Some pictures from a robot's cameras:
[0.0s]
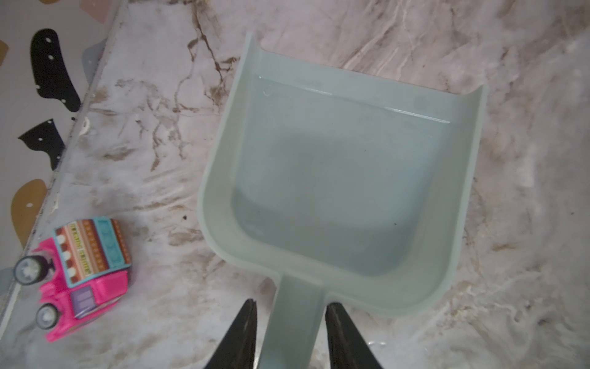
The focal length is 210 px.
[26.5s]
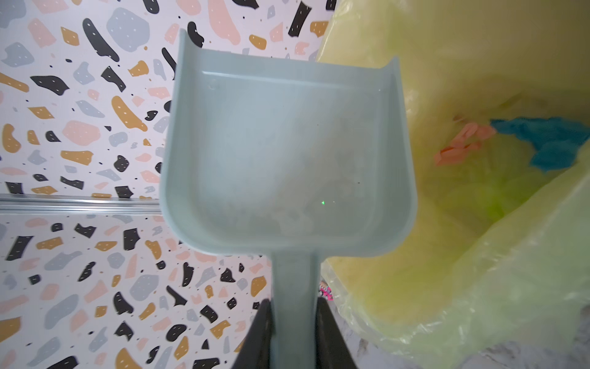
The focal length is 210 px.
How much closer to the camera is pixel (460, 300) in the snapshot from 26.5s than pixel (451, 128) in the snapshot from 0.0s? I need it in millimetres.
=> 20mm
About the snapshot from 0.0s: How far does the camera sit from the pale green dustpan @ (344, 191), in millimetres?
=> about 117mm
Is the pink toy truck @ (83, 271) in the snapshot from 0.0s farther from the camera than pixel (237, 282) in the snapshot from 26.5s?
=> no
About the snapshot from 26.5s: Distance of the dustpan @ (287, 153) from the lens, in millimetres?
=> about 124mm
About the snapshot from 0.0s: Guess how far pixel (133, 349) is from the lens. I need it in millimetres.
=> about 124mm
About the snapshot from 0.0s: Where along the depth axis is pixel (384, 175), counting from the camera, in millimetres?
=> about 116mm
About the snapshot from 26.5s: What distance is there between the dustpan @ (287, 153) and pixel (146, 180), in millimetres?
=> about 578mm
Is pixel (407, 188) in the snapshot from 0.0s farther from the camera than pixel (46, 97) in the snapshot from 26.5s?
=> no
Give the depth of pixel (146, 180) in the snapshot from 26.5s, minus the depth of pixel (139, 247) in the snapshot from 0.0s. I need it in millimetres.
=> 427mm
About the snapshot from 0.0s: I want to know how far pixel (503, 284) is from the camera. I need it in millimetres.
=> about 109mm
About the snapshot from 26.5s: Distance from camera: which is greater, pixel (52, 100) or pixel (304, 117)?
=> pixel (52, 100)
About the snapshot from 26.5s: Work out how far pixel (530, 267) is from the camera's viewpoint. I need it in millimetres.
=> about 83mm
